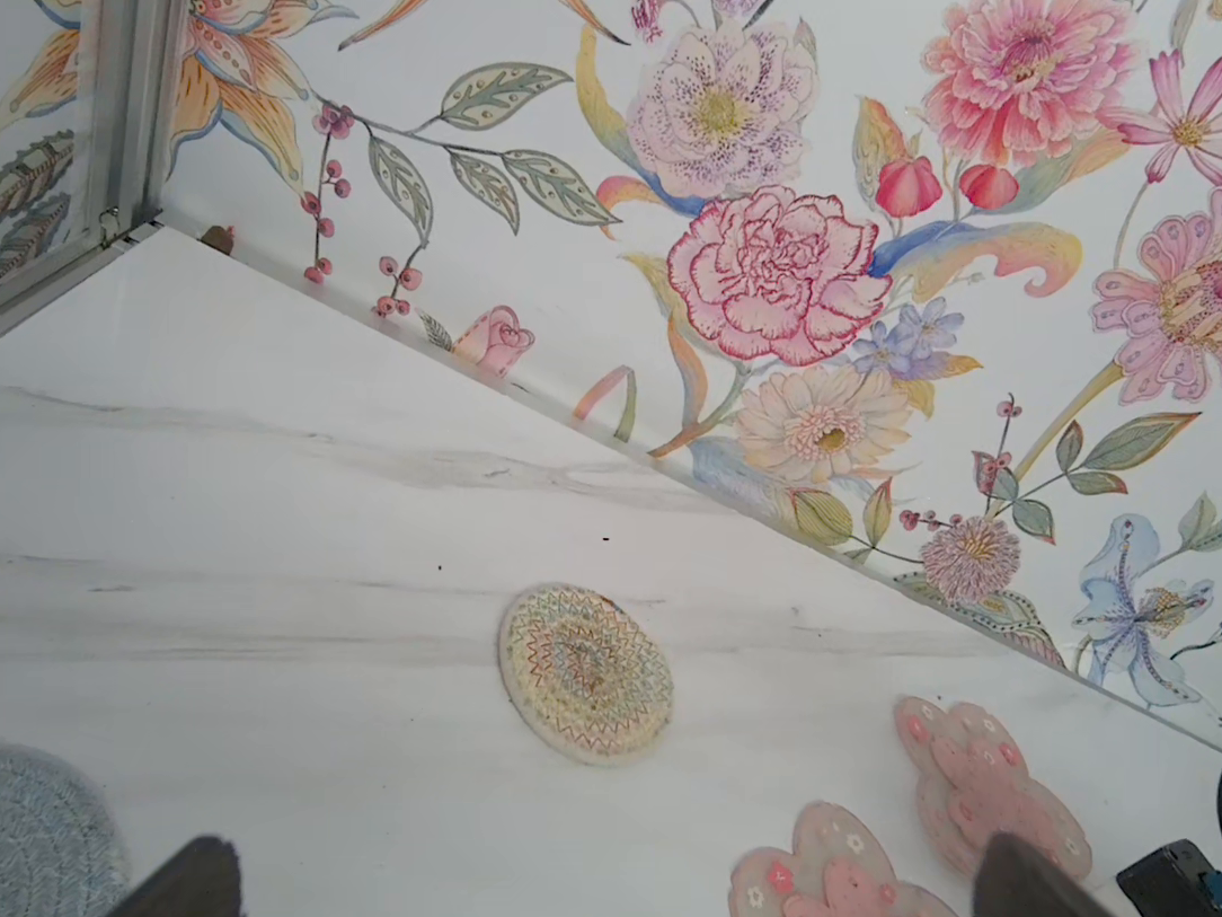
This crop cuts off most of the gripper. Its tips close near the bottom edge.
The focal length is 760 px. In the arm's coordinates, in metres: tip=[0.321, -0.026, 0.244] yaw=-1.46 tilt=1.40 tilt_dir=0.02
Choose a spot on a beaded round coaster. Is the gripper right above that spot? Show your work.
Beaded round coaster: pixel (585, 673)
Spot straight below the gripper: below the picture
Gap right in the picture ~ 0.104 m
Gap up in the picture ~ 0.221 m
Picture right, in the arm's axes = (cos(yaw), sin(yaw)) = (cos(-1.46), sin(-1.46)) = (0.111, -0.994)
Picture up, in the arm's axes = (-sin(yaw), cos(yaw)) = (0.994, 0.111)
Move = gap right * picture right + gap up * picture up = 0.104 * (0.111, -0.994) + 0.221 * (0.994, 0.111) = (0.231, -0.079) m
Target = tip + move = (0.321, -0.026) + (0.231, -0.079) = (0.552, -0.105) m
Length of the move = sqrt(0.231**2 + (-0.079)**2) = 0.244 m
Lined up (within 0.02 m)? 0.244 >= 0.02, so no
